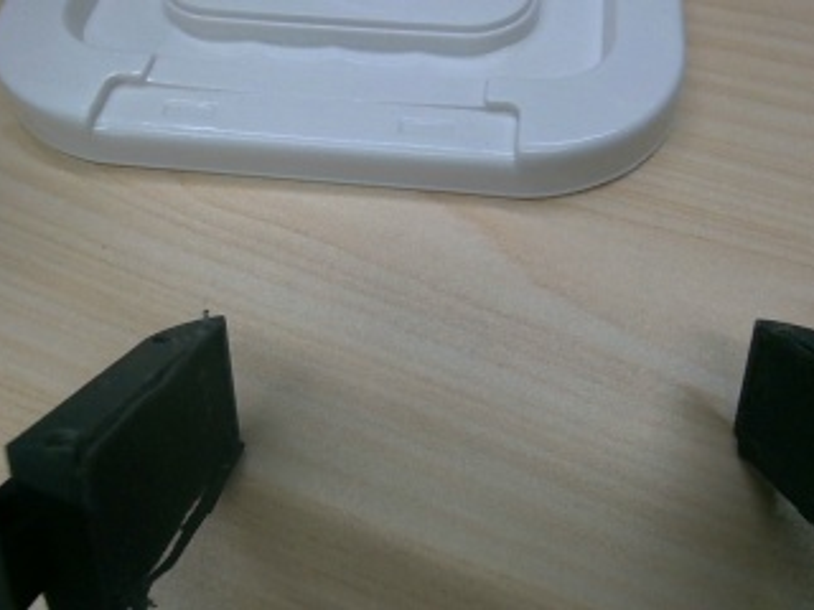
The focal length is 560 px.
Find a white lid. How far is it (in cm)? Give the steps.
Location: (492, 95)
Edges: (13, 99), (675, 99)
Size in pixels = 675 - 13 = 662 px
True size ≈ 14.6 cm
Depth = focal length · true size / size in pixels = 560 · 14.6 / 662 = 12.4 cm
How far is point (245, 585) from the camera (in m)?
0.088
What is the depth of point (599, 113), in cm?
11.8
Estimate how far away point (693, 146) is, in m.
0.130
